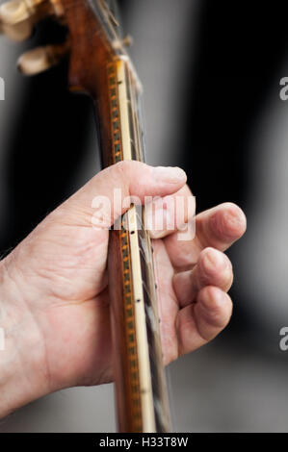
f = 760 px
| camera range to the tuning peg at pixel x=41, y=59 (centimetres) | 41.0 |
